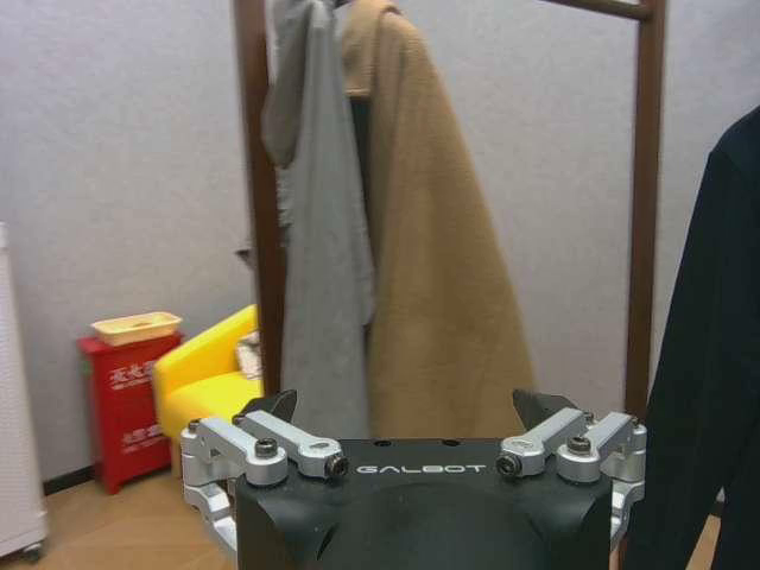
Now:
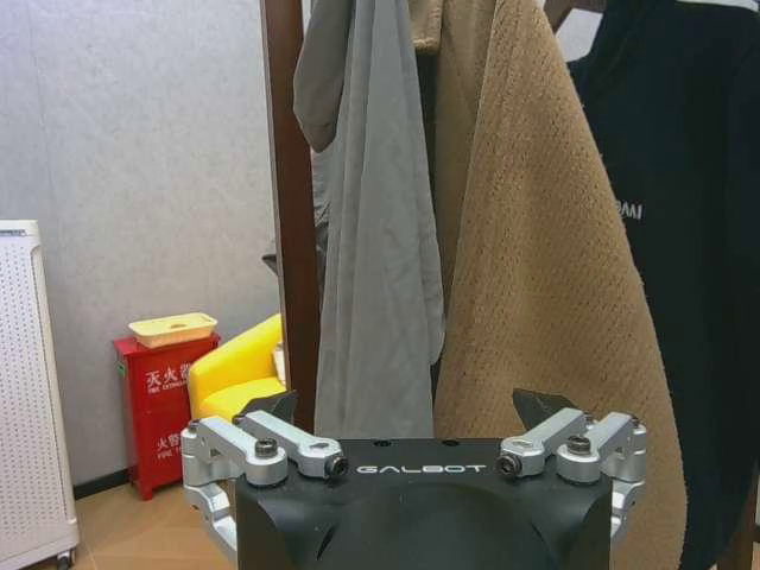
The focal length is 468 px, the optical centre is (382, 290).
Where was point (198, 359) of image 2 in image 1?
[162, 356]
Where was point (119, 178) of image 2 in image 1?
[80, 181]
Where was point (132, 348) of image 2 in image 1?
[95, 347]
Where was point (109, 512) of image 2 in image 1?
[75, 507]
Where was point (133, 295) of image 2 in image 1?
[95, 295]
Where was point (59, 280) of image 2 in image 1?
[20, 281]
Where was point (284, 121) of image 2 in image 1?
[254, 143]
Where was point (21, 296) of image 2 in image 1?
out of view
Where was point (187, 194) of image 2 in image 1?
[148, 196]
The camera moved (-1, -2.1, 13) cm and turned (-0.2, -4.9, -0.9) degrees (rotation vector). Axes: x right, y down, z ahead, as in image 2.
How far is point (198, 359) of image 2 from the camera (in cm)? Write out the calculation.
In image 1: (162, 356)
Lens distortion: small
Without the rotation = (162, 356) rotated by (0.2, 4.9, 0.9) degrees = (208, 349)
Parallax in x = 208 - 198 = 10 px
Pixels from centre = 208 - 382 = -174 px
Depth = (focal length * move right - pixels from centre * move ahead) / parallax = (468 * (-1) - (-174) * 13) / 10 = (-468 - (-2262)) / 10 = 1794 / 10 = 179.4 cm
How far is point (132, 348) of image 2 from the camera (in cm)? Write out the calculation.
In image 1: (95, 347)
Lens distortion: small
Without the rotation = (95, 347) rotated by (0.2, 4.9, 0.9) degrees = (147, 339)
Parallax in x = 147 - 132 = 15 px
Pixels from centre = 147 - 382 = -235 px
Depth = (focal length * move right - pixels from centre * move ahead) / parallax = (468 * (-1) - (-235) * 13) / 15 = (-468 - (-3055)) / 15 = 2587 / 15 = 172.5 cm
